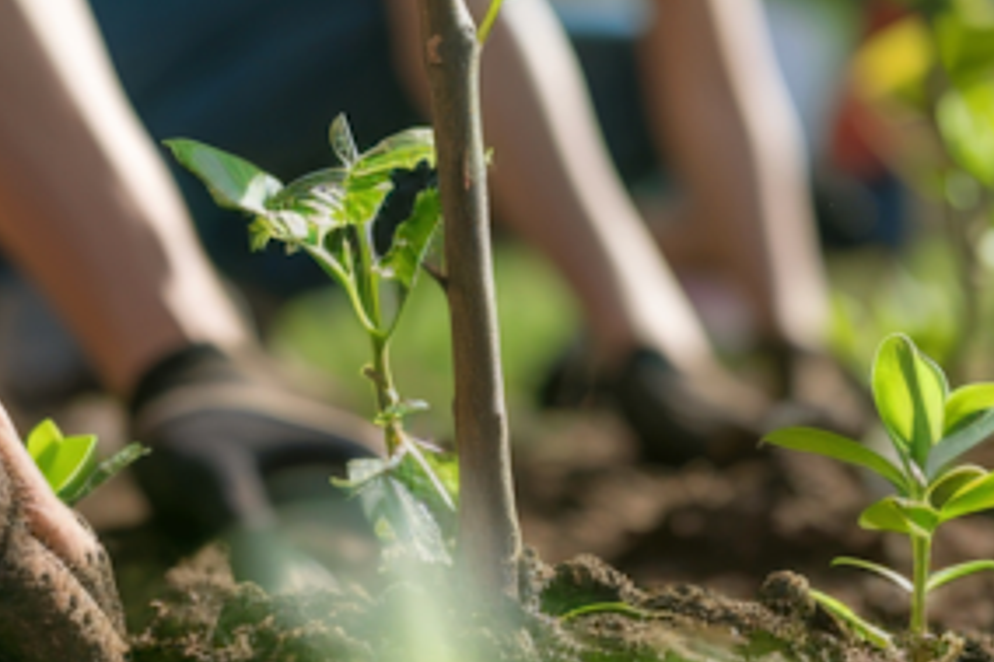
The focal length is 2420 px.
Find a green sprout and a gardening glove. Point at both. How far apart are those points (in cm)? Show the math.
Green sprout: at (369, 288), depth ≈ 83.1 cm
Gardening glove: at (232, 439), depth ≈ 107.5 cm
Offset in the image plane ≈ 10.0 cm
Depth offset = 107.5 - 83.1 = 24.4 cm
Distance = √(offset in the image plane² + depth offset²) = √(10.0² + 24.4²) = 26.4 cm
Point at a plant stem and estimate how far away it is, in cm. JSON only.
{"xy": [453, 145], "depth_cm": 79.5}
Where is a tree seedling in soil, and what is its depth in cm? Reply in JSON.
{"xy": [929, 499], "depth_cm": 83.6}
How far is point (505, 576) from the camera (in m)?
0.823
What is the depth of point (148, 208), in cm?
125.3
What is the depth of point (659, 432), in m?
1.554
